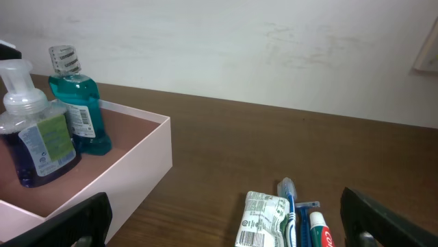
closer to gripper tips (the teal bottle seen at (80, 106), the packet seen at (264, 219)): The packet.
